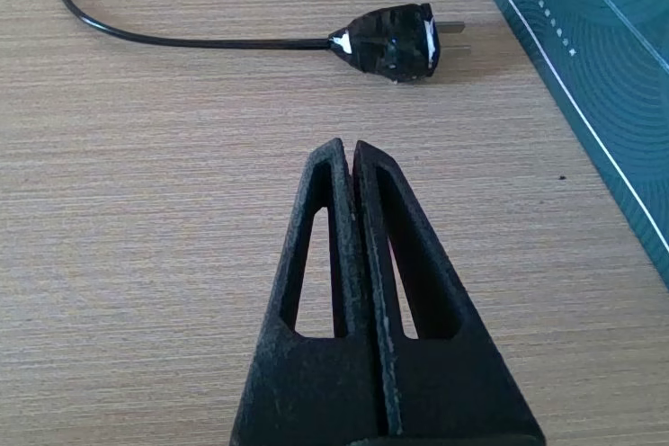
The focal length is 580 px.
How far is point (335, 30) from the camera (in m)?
0.254
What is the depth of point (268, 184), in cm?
22.2
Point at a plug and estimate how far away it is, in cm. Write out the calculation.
Position in the image: (388, 46)
Opposite edges: (392, 7), (405, 81)
Span in pixels = √((405 - 392)² + (81 - 7)²) = 75 px
Physical span ≈ 3.0 cm
Depth = focal length · physical span / span in pixels = 580 · 3.0 / 75 = 23.2 cm
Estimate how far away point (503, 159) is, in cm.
23.5
